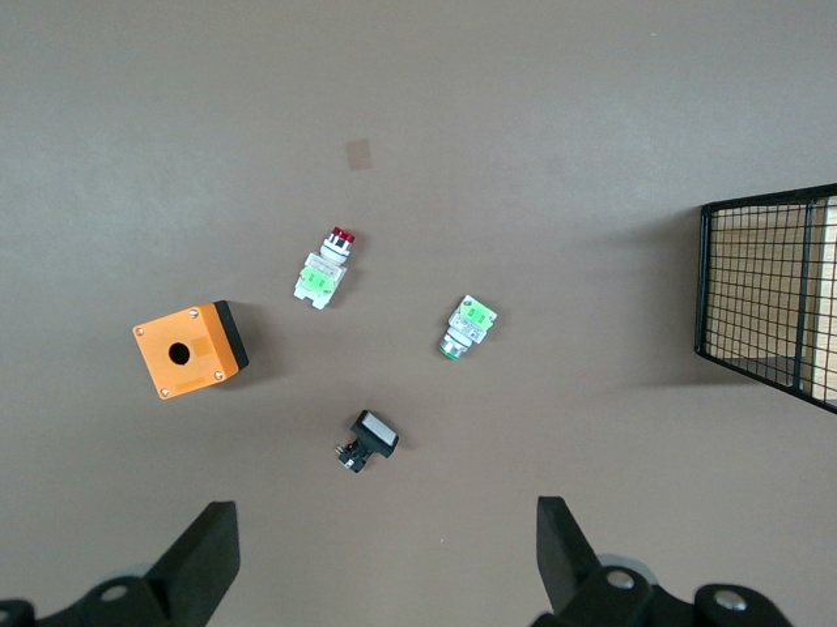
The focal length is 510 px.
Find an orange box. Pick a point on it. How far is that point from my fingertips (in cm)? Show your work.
Where the fingertips would meet: pixel (390, 510), depth ~ 16.4 cm
Orange box: pixel (192, 352), depth ~ 48.6 cm
Forward = object depth - fingertip depth = 48.6 - 16.4 = 32.2 cm
Right of the fingertips ~ -21.1 cm
Down from the fingertips ~ -3.1 cm
Straight-line distance = sqrt(forward**2 + right**2 + down**2) = sqrt(32.2**2 + (-21.1)**2 + (-3.1)**2) = 38.6 cm
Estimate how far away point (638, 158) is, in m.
0.509
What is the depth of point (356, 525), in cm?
58.2
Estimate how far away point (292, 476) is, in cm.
57.4
